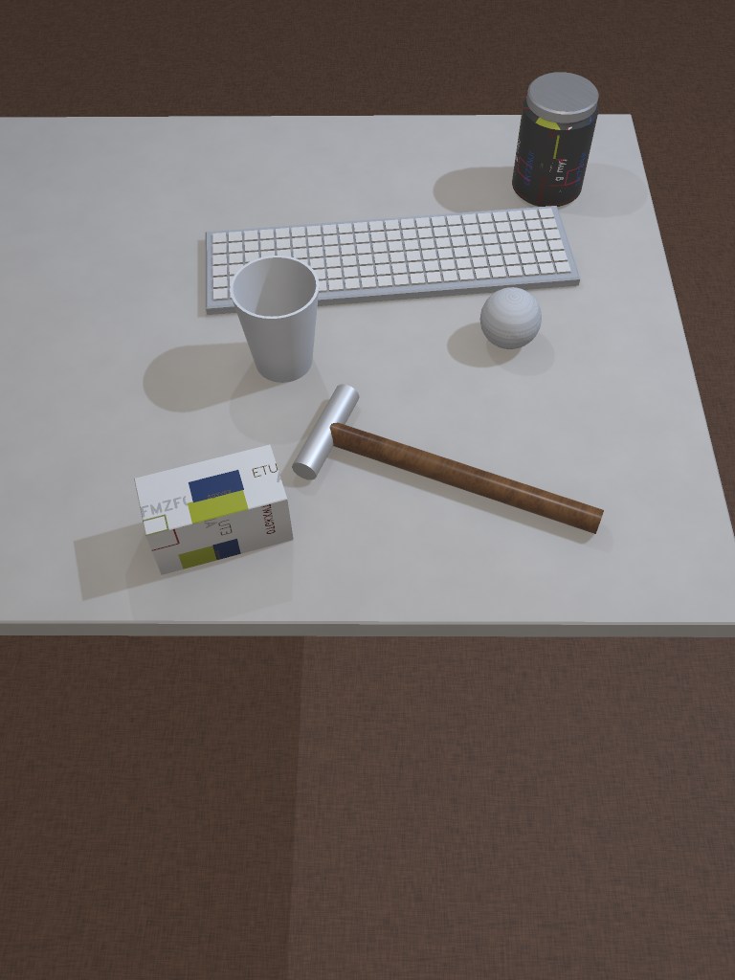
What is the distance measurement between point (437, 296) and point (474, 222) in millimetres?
121

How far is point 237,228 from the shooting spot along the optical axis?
3.815 feet

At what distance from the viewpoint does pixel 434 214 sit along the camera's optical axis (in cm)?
115.2

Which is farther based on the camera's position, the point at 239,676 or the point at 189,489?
the point at 239,676

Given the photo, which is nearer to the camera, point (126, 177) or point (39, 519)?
point (39, 519)

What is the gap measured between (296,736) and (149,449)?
0.824 meters

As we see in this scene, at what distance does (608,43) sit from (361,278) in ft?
7.141

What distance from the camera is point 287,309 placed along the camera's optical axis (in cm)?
102.1

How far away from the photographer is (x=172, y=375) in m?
1.030

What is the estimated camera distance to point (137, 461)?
3.168ft

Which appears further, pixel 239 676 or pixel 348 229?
pixel 239 676

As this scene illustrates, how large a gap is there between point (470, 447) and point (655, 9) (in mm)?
2559

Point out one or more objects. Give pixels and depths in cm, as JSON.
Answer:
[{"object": "keyboard", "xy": [405, 256], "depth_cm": 111.2}, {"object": "box", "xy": [213, 509], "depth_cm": 84.5}]

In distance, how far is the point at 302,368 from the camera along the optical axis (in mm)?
1016

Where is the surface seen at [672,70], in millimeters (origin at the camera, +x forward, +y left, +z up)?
(2740, -891, 1226)

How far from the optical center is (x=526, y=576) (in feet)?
2.908

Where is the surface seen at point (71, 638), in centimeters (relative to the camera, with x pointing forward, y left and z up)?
(174.9, 55.3, -27.8)

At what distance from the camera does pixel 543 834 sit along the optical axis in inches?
60.82
